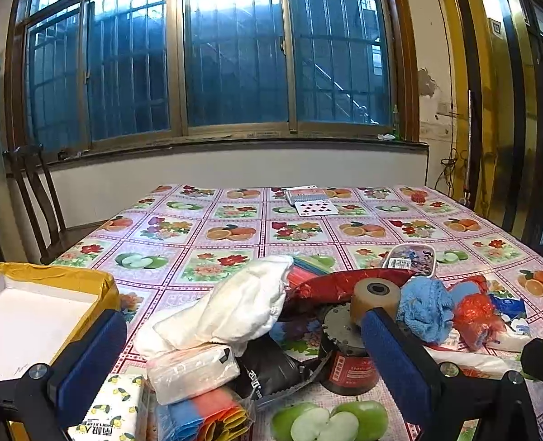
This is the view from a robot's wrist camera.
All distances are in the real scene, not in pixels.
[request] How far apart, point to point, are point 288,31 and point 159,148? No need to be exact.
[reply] Just about 1.0 m.
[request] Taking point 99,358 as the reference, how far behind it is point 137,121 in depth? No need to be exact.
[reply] 1.5 m, approximately.
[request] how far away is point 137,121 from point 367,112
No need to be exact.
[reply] Roughly 1.4 m in a straight line.
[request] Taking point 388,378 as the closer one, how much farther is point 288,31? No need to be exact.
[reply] Around 1.2 m, I think.
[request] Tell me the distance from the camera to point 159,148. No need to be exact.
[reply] Approximately 1.4 m.
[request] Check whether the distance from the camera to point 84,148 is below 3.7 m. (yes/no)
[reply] Yes
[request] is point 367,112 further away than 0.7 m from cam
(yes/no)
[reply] Yes
